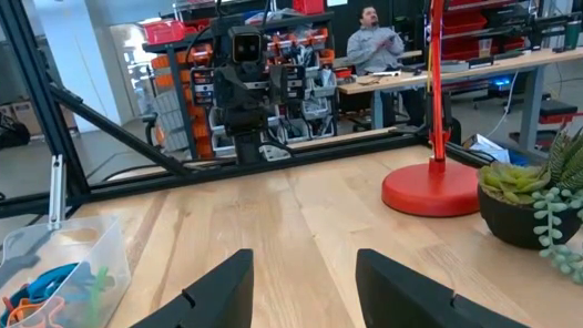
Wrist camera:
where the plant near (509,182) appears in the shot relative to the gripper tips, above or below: above
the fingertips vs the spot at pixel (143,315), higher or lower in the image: higher
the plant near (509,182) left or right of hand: right
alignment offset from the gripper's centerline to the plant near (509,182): 23.5 cm right, then 5.4 cm down
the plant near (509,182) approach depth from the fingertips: 25.2 cm
